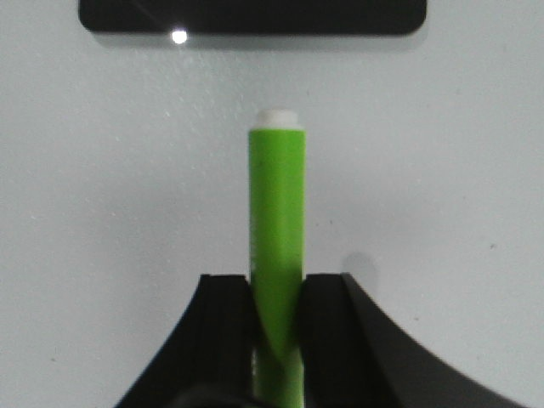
Question: Tell which is farther away: point (x=332, y=351) or point (x=212, y=82).
Options: point (x=212, y=82) | point (x=332, y=351)
Answer: point (x=212, y=82)

Question: Taking 20cm as the threshold, is point (x=317, y=276) beyond it from the camera?
Options: No | Yes
Answer: No

Question: Of point (x=218, y=348) and point (x=20, y=25), which sits deeper in the scene?
Options: point (x=218, y=348) | point (x=20, y=25)
Answer: point (x=20, y=25)

Question: Quick check: how far is point (x=332, y=351) from point (x=212, y=82)?
Options: 14.8cm | 4.6cm | 8.2cm | 2.5cm
Answer: 14.8cm

Question: the depth at point (x=154, y=240)?
Options: 19.7cm | 10.0cm
Answer: 19.7cm

